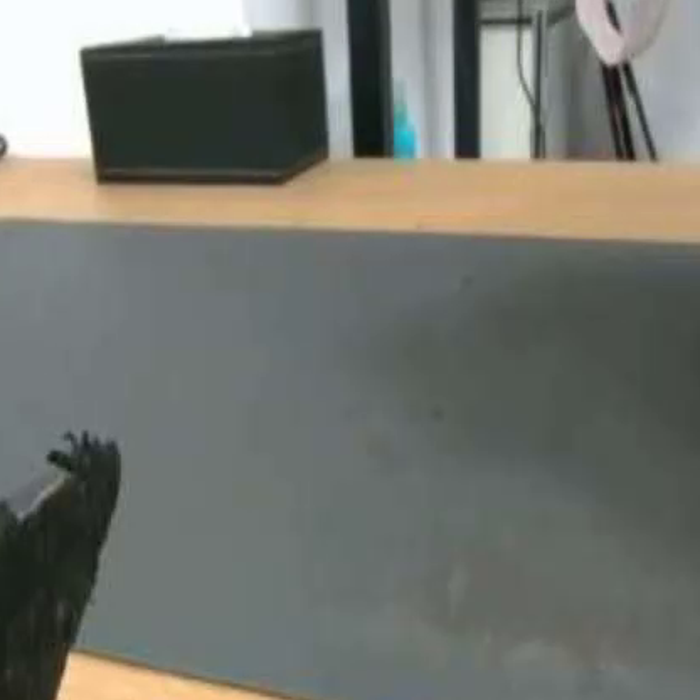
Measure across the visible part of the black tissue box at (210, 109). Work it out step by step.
Actual size ≈ 23.0 cm
Endpoints: (87, 117), (326, 103)
Apparent size = √((326 − 87)² + (117 − 103)²) = 239 px
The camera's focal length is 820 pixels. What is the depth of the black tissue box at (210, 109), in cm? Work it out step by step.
Depth = focal length × actual size ÷ apparent size = 820 × 23.0 ÷ 239 = 78.9 cm
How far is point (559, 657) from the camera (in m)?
0.238
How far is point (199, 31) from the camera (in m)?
0.863
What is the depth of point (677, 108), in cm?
287.0
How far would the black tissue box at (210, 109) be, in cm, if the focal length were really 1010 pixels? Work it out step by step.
Depth = focal length × actual size ÷ apparent size = 1010 × 23.0 ÷ 239 = 97.2 cm
